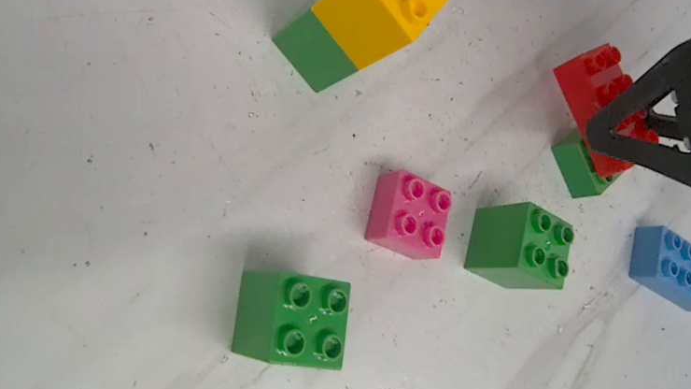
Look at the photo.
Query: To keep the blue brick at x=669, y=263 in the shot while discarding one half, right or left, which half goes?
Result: left
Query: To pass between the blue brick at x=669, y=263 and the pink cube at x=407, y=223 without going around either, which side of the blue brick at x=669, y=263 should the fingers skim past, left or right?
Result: left
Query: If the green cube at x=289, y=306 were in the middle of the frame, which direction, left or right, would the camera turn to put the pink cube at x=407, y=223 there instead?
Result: right
